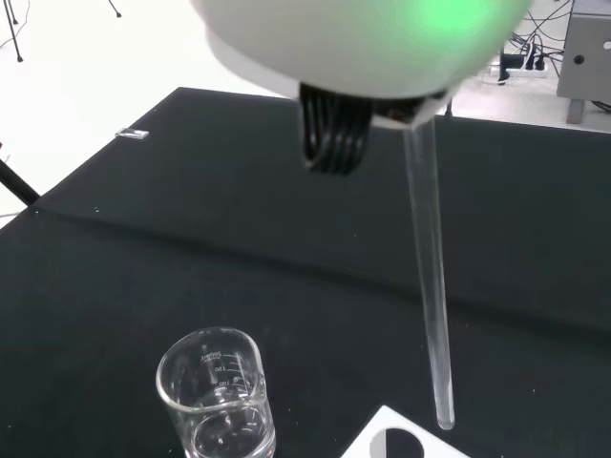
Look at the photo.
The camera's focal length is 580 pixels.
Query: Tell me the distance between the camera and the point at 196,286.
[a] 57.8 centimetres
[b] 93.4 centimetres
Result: a
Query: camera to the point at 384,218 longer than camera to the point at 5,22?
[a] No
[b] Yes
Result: a
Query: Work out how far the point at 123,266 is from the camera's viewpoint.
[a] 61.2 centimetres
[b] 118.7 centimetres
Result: a
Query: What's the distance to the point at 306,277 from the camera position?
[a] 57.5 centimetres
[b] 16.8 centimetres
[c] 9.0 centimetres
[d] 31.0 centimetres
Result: a
